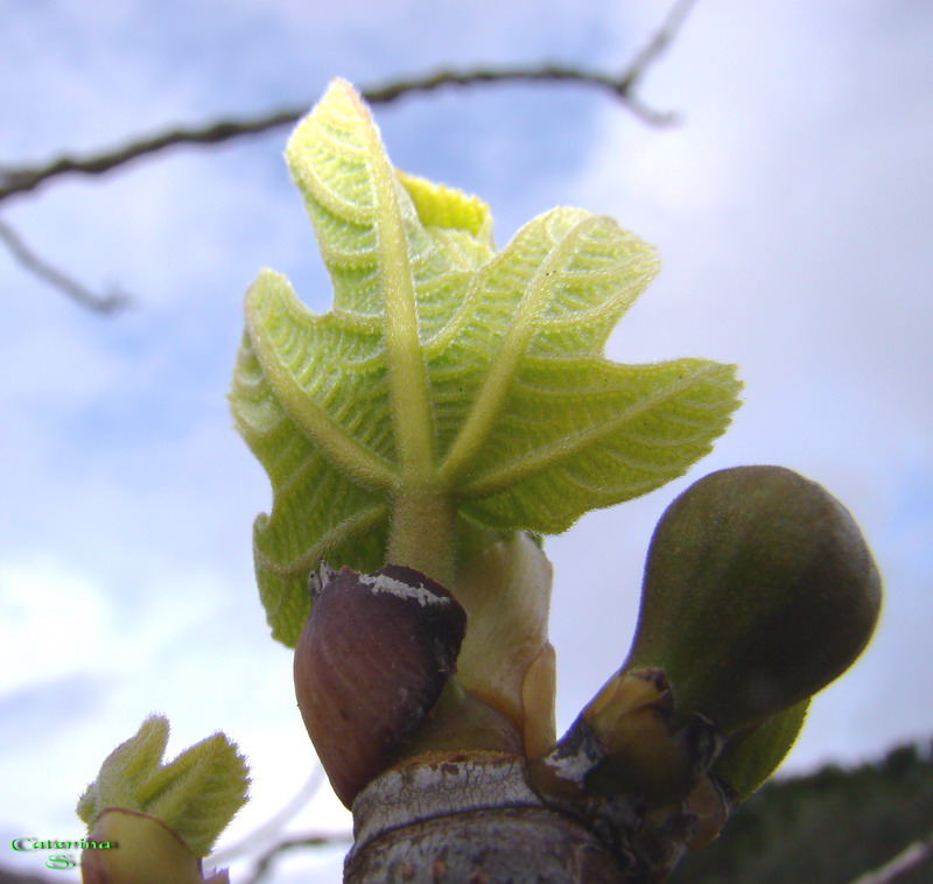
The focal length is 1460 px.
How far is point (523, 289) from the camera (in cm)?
11.4
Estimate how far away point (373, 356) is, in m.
0.115
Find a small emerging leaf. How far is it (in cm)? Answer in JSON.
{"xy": [444, 374], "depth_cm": 11.3}
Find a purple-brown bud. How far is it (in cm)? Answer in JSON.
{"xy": [373, 665], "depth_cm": 9.3}
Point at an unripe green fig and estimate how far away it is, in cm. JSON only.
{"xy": [755, 595], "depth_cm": 9.2}
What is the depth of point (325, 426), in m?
0.114
